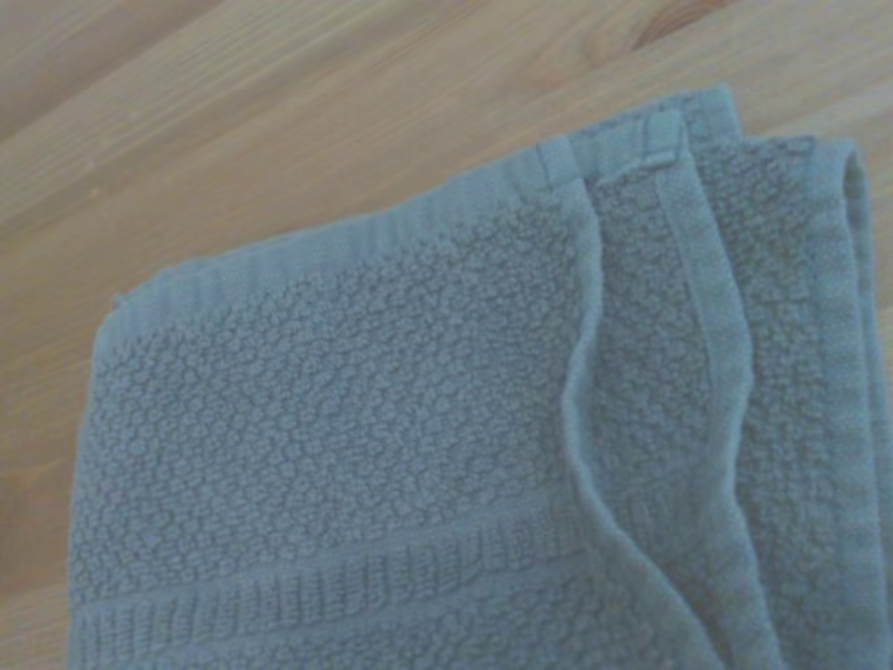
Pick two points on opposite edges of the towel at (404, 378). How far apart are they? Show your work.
Actual size ≈ 20.6 cm
Edges: (91, 378), (882, 378)
Size in the image = 882 - 91 = 791 px
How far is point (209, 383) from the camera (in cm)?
23.9
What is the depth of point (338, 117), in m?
0.28
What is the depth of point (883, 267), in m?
0.19
